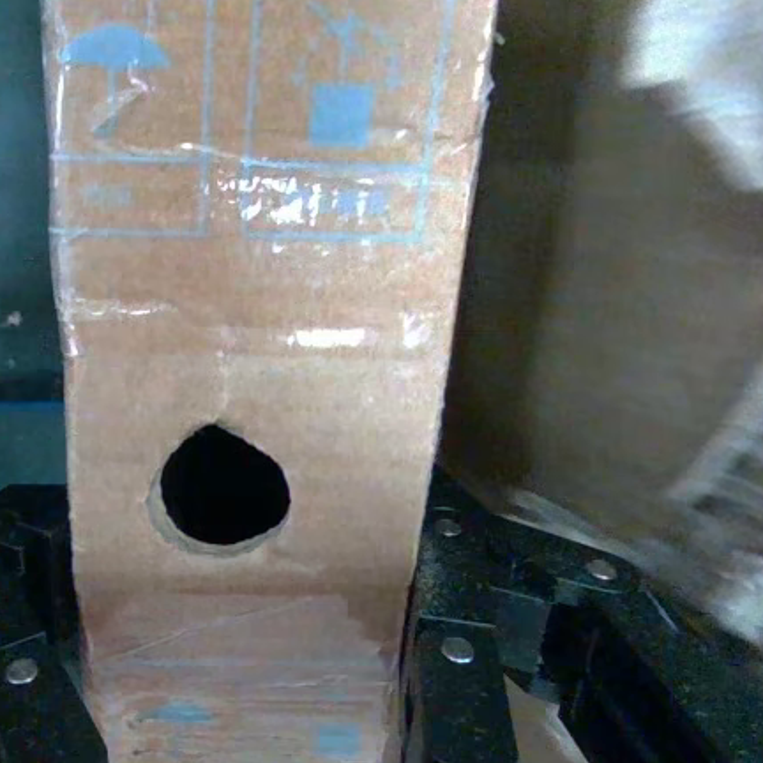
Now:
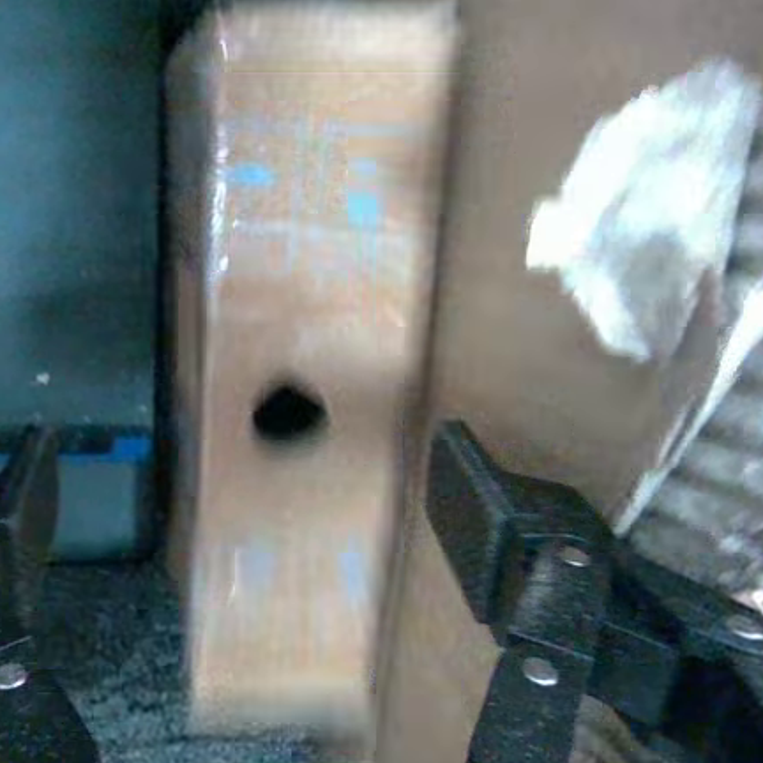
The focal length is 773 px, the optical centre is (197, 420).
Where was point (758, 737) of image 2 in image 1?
on the gripper
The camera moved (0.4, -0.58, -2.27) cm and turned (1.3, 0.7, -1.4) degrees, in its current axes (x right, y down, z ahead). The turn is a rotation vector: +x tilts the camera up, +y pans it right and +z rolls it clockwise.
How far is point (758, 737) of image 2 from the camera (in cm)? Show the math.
Same point in image 1: it moves with the camera, so can't triangulate
Depth by eye ≈ 8.4 cm
